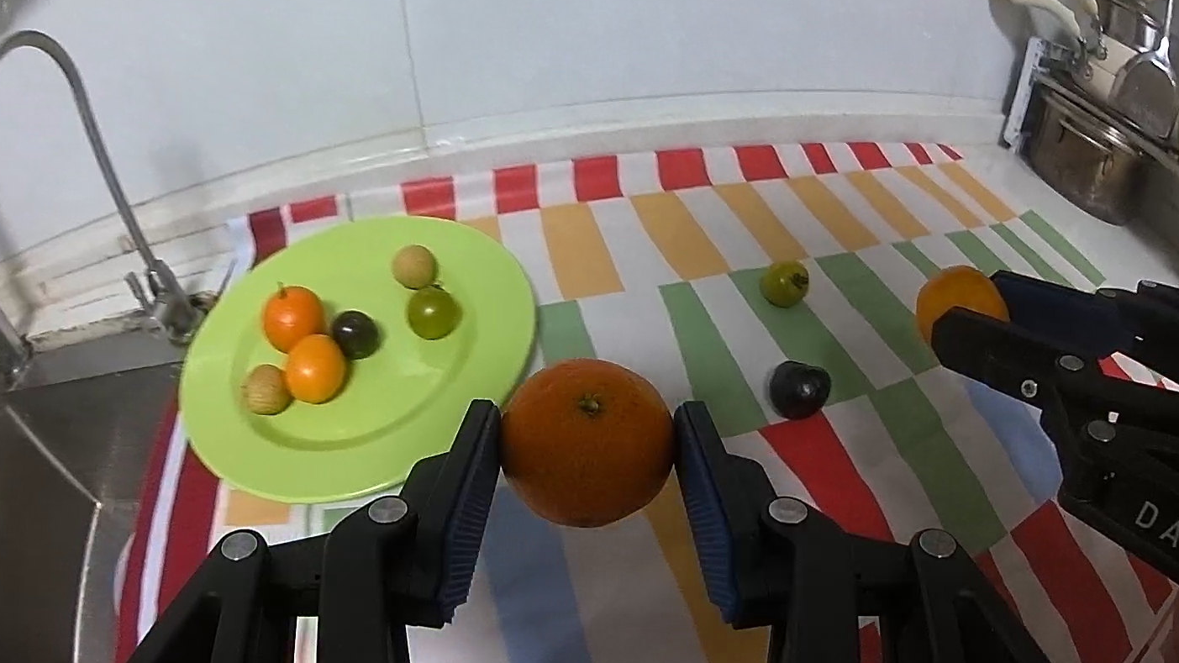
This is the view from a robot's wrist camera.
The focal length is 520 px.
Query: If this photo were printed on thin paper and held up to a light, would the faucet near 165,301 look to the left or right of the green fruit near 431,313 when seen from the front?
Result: Left
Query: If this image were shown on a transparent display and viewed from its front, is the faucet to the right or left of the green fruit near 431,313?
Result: Left
